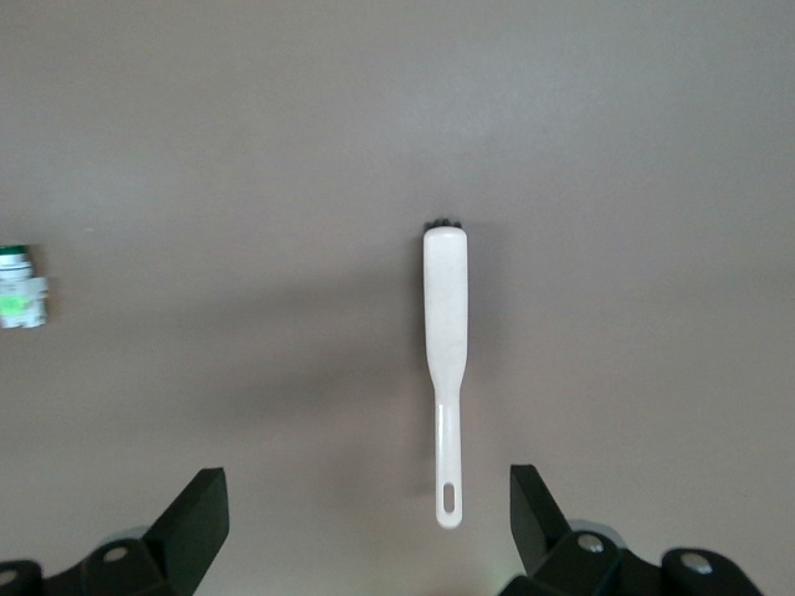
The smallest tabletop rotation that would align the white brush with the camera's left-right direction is 88 degrees.
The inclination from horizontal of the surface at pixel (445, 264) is 2 degrees.
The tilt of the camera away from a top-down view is 14 degrees.
